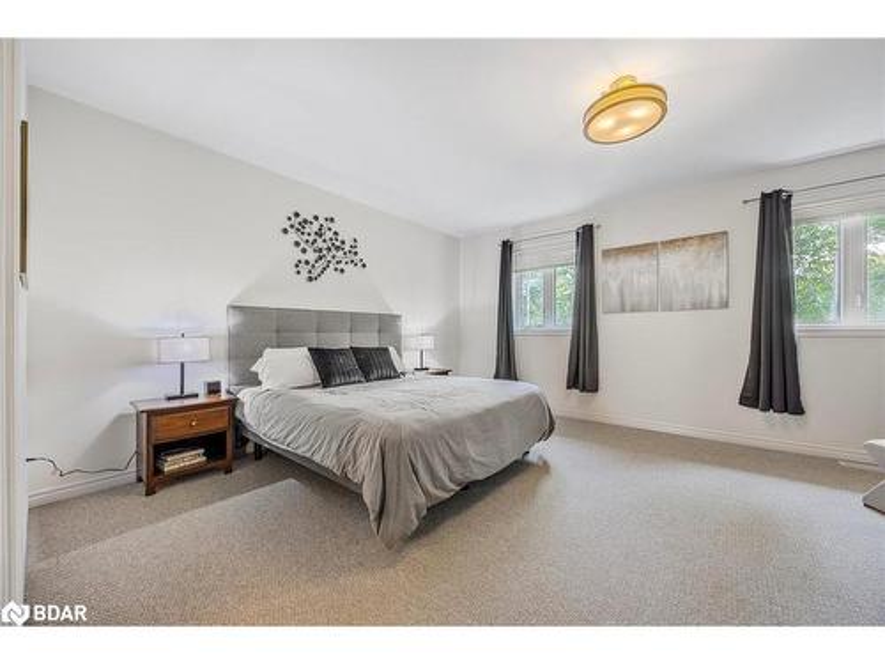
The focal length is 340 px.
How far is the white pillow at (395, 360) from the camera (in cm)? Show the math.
Opposite edges: (391, 346), (402, 374)
True span ~ 32.0 cm
Span in pixels = sqrt((402 - 391)**2 + (374 - 346)**2) = 30 px
Distance = focal length * true span / span in pixels = 340 * 32.0 / 30 = 362.7 cm
